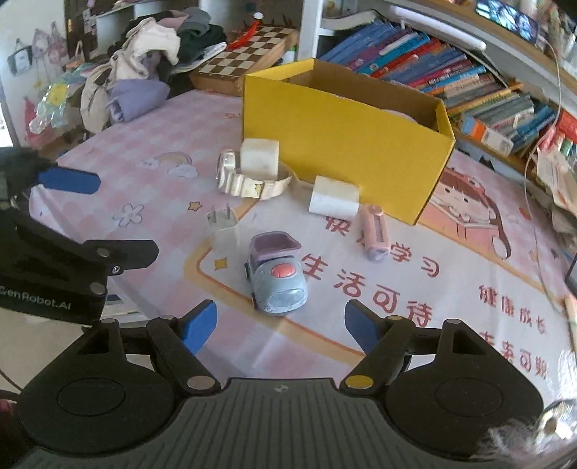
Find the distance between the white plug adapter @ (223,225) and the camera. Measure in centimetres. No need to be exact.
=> Approx. 23cm.
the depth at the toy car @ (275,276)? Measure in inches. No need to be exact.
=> Approx. 7in.
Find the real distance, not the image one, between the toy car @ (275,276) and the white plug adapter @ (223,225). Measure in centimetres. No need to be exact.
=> Approx. 7cm.
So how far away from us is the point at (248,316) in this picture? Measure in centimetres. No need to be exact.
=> Approx. 21cm.
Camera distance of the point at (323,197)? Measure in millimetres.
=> Approx. 272mm.
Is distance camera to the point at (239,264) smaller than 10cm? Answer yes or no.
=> No.
